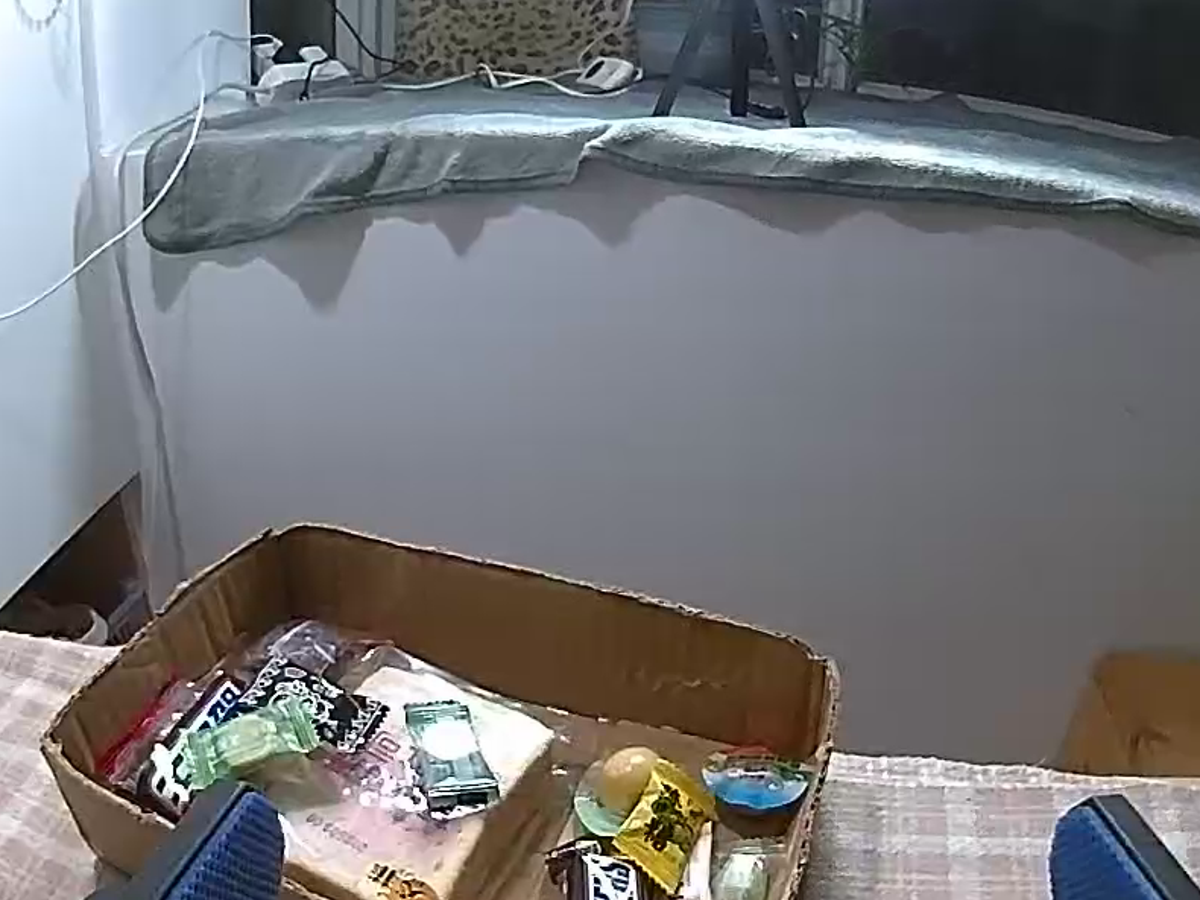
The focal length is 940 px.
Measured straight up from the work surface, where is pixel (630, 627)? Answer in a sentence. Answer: Relative to the work surface, the height of pixel (630, 627) is 4.9 cm.
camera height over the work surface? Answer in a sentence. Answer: The camera is 27.9 cm above the work surface.
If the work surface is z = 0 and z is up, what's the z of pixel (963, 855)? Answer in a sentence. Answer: Relative to the work surface, the height of pixel (963, 855) is 0.0 cm.
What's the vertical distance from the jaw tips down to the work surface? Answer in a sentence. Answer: The fingertips are 18.1 cm off the work surface.
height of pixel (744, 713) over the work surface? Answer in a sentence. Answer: Relative to the work surface, the height of pixel (744, 713) is 2.4 cm.
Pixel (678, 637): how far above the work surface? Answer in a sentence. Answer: Relative to the work surface, the height of pixel (678, 637) is 5.0 cm.
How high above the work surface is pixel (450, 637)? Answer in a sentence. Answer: Measured up from the work surface, pixel (450, 637) is at 2.6 cm.
